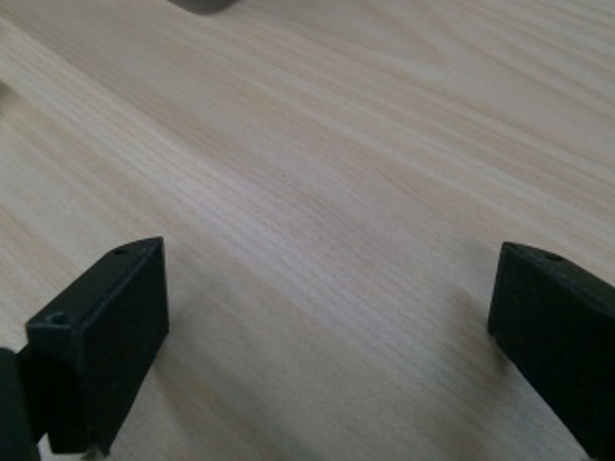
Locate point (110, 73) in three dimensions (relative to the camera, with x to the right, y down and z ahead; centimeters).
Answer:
(-6.8, -5.4, 14.0)

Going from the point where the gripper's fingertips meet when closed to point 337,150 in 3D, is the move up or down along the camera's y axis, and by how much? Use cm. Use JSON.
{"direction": "up", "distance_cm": 3.1}

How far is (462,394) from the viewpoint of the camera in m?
0.098

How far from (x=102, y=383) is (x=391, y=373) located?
0.064m

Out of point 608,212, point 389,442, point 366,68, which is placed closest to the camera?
point 389,442

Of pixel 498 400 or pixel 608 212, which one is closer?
pixel 498 400

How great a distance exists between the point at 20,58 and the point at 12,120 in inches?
1.16

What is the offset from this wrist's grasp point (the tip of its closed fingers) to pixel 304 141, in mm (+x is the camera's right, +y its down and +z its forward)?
(-4, -34, 18)

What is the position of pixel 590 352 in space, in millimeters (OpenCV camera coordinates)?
(44, 19, 66)

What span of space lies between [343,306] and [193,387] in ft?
0.134

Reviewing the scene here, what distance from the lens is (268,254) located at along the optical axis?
0.112 metres

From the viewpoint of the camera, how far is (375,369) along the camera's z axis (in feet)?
0.327

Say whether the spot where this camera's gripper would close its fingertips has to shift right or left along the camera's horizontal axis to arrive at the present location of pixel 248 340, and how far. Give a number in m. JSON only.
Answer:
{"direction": "left", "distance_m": 0.018}

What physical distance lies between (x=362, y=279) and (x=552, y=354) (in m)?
0.047

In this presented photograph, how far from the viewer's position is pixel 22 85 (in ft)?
0.444

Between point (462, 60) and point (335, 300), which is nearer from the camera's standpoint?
point (335, 300)

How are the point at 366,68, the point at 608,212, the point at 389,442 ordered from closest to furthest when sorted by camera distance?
the point at 389,442 → the point at 608,212 → the point at 366,68

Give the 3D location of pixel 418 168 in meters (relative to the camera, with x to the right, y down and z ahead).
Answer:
(0.033, -0.019, 0.128)

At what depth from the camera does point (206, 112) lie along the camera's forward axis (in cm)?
13.4

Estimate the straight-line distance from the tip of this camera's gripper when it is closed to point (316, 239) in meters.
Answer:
0.005

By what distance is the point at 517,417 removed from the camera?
97 millimetres

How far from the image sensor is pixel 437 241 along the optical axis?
0.117 m

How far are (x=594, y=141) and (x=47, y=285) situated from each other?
16.8cm

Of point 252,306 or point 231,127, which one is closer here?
point 252,306

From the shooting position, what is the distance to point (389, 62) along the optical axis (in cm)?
15.0

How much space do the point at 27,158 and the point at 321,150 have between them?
0.293 ft

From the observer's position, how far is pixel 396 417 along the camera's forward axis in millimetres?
95
